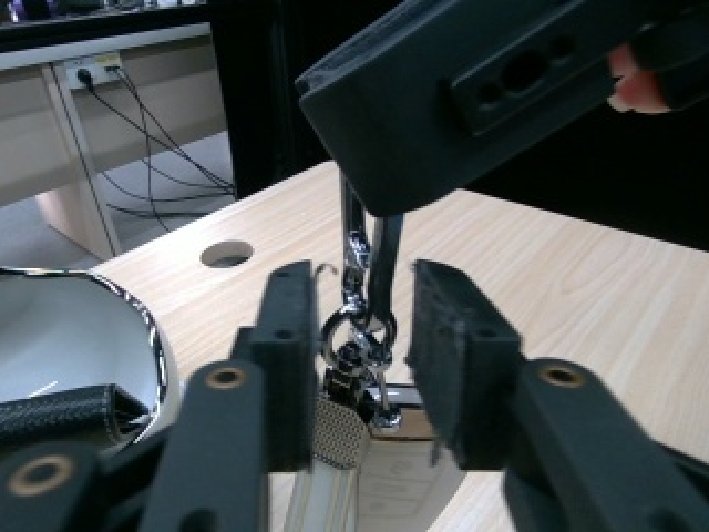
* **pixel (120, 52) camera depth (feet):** 5
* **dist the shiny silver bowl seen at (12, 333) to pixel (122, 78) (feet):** 5
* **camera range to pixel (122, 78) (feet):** 5
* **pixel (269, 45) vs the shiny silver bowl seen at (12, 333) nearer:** shiny silver bowl seen at (12, 333)
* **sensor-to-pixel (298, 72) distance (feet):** 4
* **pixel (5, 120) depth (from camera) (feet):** 4
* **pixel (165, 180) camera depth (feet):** 7
